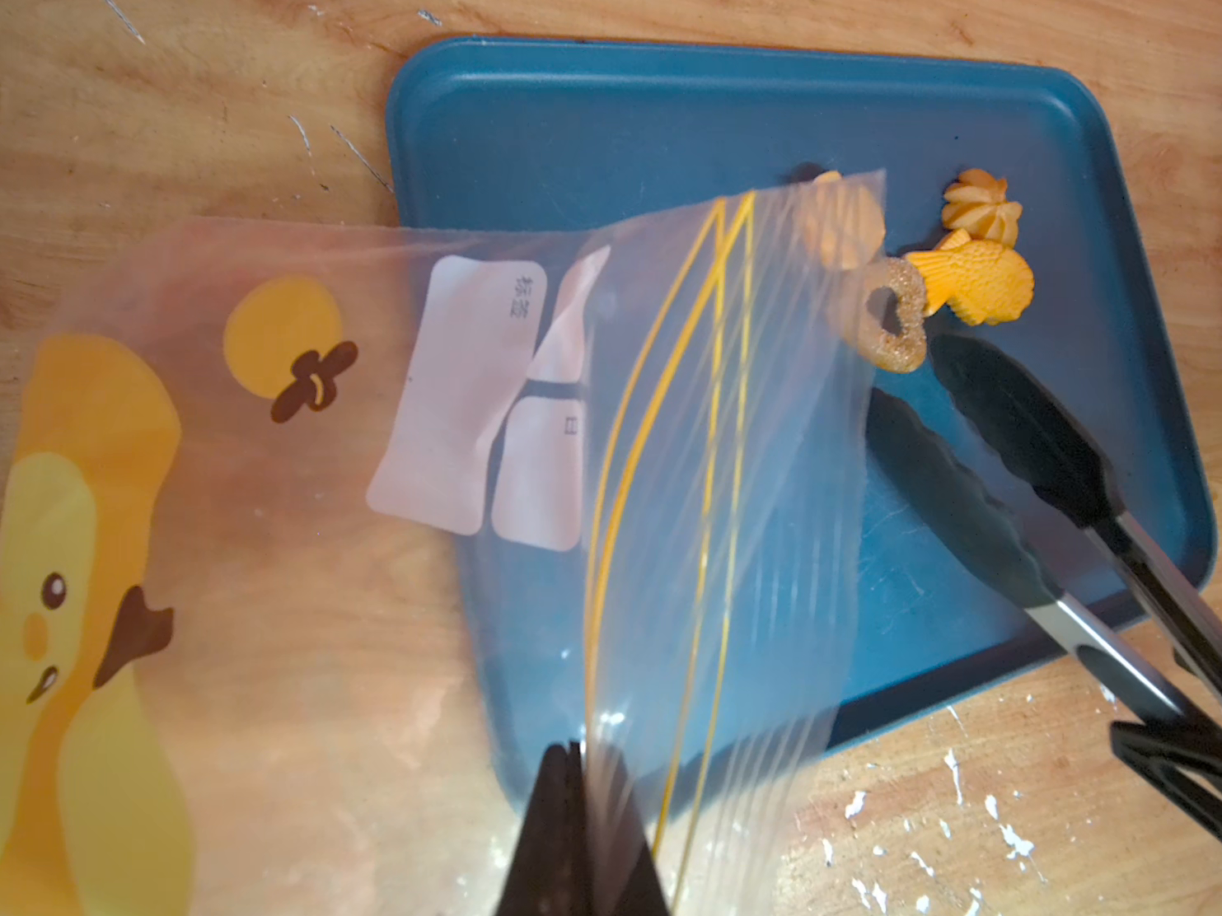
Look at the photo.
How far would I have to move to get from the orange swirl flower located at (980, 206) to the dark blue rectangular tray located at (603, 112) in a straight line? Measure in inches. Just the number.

7

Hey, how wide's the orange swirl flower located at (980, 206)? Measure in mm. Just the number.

38

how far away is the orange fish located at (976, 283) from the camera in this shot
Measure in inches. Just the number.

10

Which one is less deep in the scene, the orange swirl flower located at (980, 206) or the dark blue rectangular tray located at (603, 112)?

dark blue rectangular tray

